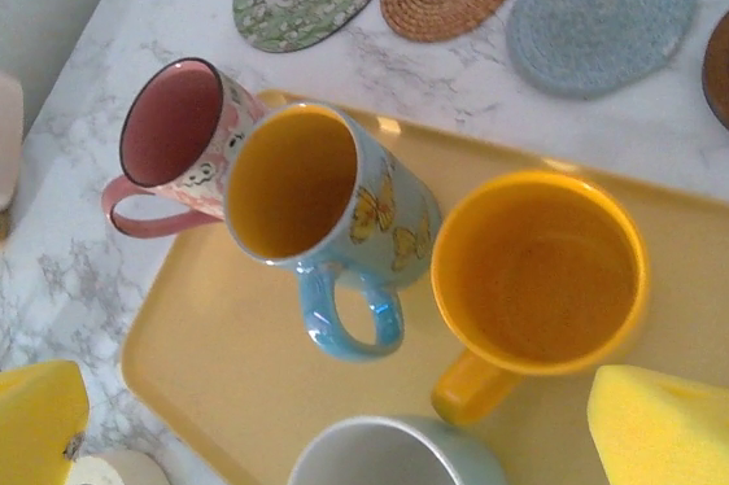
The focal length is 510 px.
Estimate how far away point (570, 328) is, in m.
0.265
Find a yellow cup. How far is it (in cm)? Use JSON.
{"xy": [536, 272], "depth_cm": 28.2}
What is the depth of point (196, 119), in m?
0.347
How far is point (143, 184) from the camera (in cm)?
30.3
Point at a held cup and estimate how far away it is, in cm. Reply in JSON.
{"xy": [393, 221], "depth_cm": 26.0}
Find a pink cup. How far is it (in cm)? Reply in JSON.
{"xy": [179, 130], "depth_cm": 34.6}
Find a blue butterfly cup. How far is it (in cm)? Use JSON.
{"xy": [322, 188], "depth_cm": 33.7}
